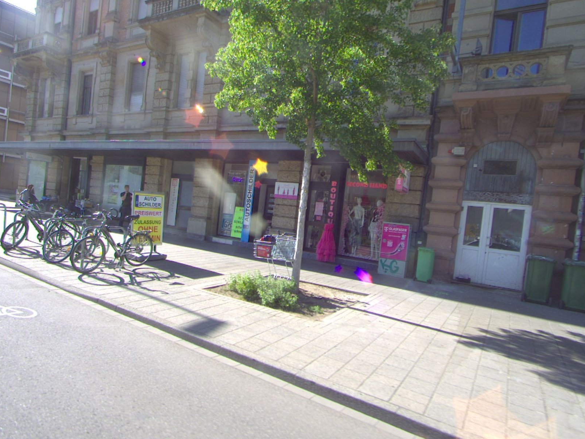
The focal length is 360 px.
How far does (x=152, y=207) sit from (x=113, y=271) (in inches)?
85.5

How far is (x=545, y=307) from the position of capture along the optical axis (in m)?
7.82

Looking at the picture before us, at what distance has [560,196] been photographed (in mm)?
8399

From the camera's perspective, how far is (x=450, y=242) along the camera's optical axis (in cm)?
961

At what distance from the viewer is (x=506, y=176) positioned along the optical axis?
30.3 feet

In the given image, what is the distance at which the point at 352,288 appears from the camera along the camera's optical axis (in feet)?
25.4

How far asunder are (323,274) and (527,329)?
14.7 feet

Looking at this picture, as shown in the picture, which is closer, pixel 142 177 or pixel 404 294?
pixel 404 294

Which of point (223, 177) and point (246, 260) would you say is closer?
point (246, 260)

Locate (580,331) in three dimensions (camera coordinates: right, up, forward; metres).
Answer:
(4.89, -1.83, 6.03)

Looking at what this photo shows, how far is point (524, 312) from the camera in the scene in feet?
23.2

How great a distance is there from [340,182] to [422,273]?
383 cm

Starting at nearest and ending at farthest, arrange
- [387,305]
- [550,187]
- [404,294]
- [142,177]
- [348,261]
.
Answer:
[387,305] → [404,294] → [550,187] → [348,261] → [142,177]

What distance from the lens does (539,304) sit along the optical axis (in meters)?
8.01

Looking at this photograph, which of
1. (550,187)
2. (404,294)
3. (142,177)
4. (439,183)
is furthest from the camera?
(142,177)

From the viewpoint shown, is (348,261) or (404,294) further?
(348,261)

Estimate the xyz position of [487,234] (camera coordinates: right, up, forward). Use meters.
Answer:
(5.11, -0.38, 9.40)

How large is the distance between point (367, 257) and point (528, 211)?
4.48 metres

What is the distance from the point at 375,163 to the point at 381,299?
9.26 feet

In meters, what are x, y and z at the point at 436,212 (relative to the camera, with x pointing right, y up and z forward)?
(3.92, 0.19, 9.81)

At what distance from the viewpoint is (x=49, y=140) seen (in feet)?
68.2

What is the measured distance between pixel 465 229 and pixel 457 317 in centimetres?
425

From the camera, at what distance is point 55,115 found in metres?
20.1
